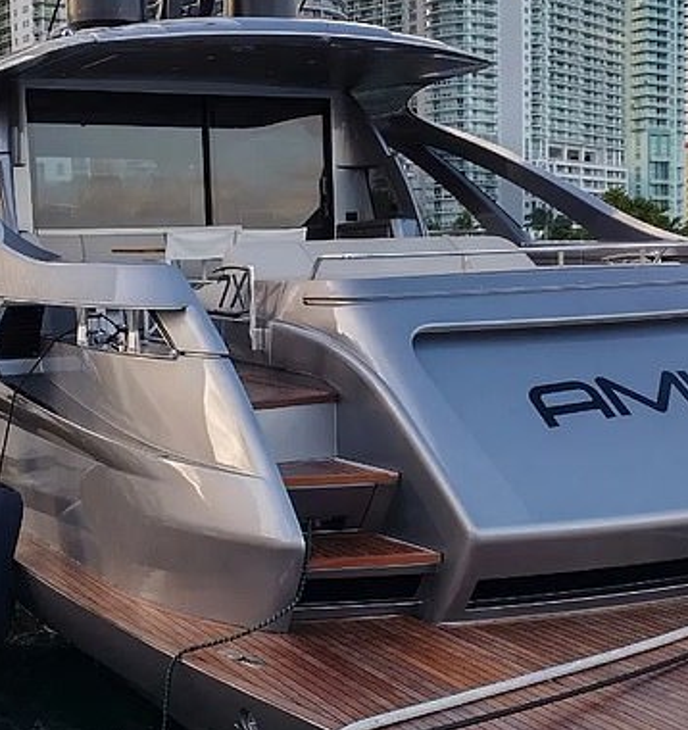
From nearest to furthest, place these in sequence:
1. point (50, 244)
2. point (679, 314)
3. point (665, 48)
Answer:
point (679, 314) < point (50, 244) < point (665, 48)

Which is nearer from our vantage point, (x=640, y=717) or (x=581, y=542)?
(x=640, y=717)

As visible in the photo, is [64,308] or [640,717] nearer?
[640,717]

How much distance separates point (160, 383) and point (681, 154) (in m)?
61.1

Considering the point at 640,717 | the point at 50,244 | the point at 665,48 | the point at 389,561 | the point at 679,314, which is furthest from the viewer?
the point at 665,48

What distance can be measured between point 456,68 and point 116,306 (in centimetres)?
331

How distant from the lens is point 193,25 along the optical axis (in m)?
5.65

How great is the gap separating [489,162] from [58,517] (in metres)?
3.41

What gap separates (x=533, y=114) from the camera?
44337 mm

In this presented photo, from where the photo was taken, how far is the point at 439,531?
366cm

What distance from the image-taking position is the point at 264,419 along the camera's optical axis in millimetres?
4040

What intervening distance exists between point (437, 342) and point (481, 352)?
146 mm

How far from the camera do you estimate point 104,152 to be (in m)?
6.51

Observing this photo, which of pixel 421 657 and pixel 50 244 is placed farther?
pixel 50 244

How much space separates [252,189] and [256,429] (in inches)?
135

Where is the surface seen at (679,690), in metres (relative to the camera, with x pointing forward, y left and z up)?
(3.24, -0.85, -0.83)

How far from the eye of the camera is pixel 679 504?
3.79 m

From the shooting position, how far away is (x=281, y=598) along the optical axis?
3.62 m

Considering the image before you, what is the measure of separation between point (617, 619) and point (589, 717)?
2.46 feet

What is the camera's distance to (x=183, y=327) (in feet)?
12.7

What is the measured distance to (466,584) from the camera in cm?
366

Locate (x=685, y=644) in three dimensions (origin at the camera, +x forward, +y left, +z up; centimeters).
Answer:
(357, -96, -79)

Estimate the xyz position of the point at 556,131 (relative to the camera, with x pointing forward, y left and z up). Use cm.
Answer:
(4680, -784, 862)
